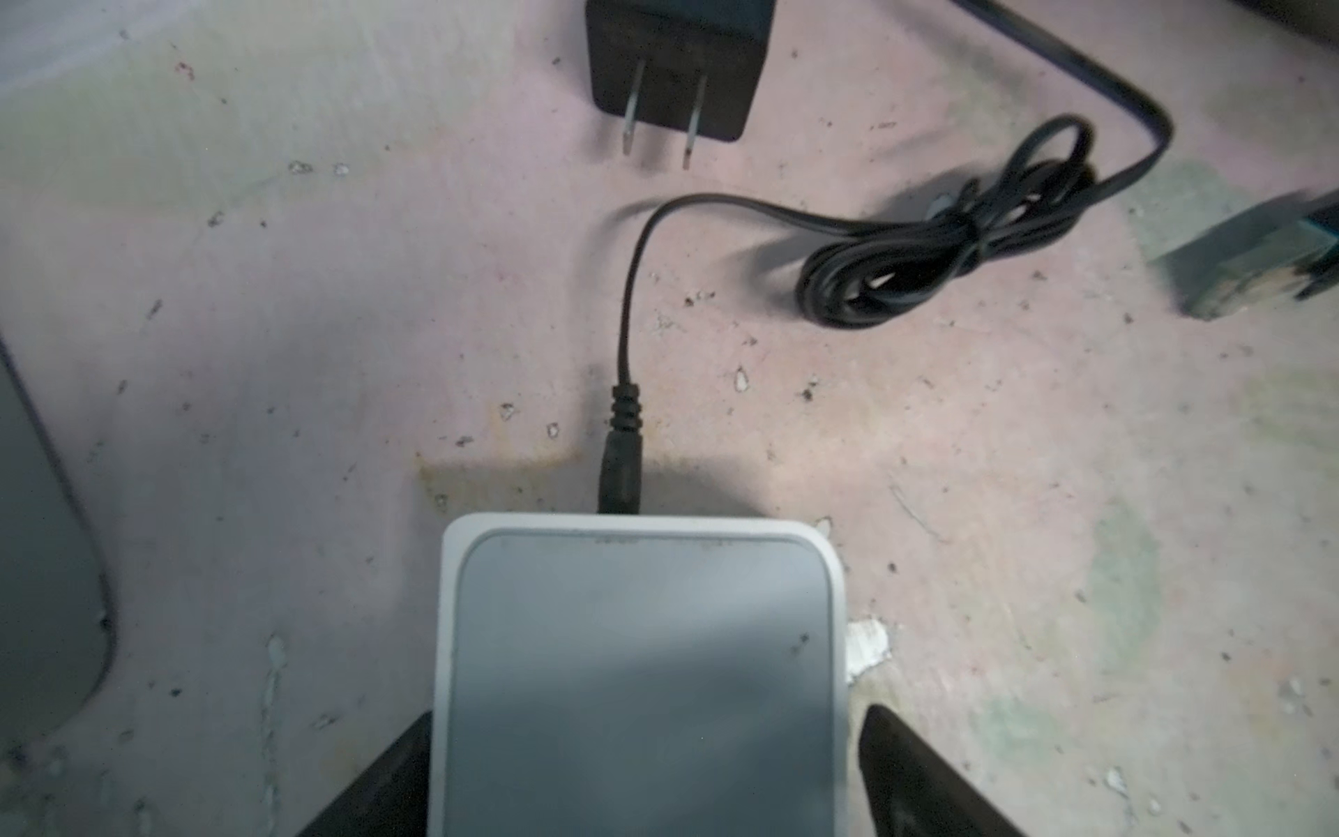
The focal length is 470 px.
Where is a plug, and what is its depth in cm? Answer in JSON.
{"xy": [676, 54], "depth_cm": 9.1}
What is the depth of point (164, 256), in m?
0.10
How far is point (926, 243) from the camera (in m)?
0.09
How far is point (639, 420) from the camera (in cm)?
9.1
